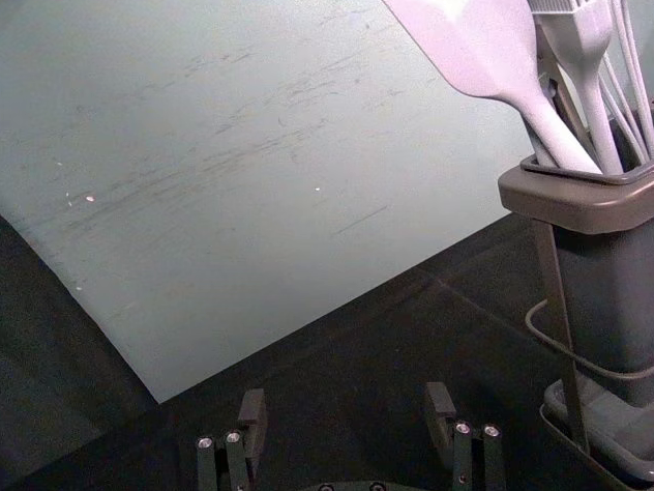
Tell me which of the spot at pixel (36, 35) and the spot at pixel (205, 467) is more distant from the lens.

The spot at pixel (36, 35) is farther.

Tell me which of the spot at pixel (175, 388) and the spot at pixel (517, 343) is more distant from the lens.

The spot at pixel (175, 388) is farther.

Tell me which of the spot at pixel (37, 199) and the spot at pixel (590, 69) is more distant from the lens.

The spot at pixel (37, 199) is farther.

How far off is the spot at pixel (469, 438) from whoever took this picture?

The camera is 14.2 centimeters from the spot at pixel (469, 438).

